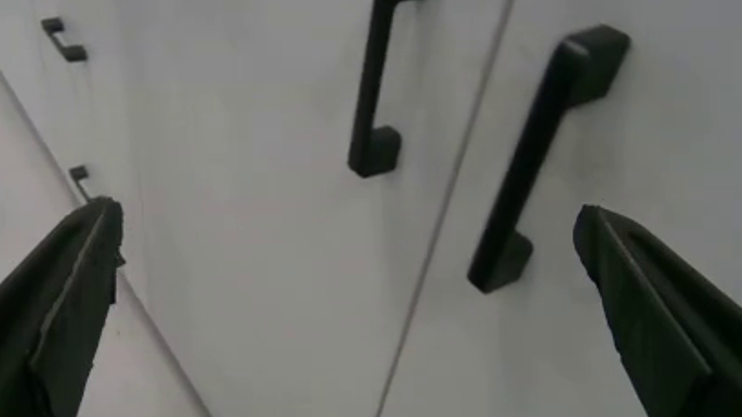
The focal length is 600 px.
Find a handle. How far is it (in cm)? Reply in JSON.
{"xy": [588, 55], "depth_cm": 17.5}
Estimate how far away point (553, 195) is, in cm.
22.0
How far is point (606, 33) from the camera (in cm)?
17.9
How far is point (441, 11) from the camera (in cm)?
23.1
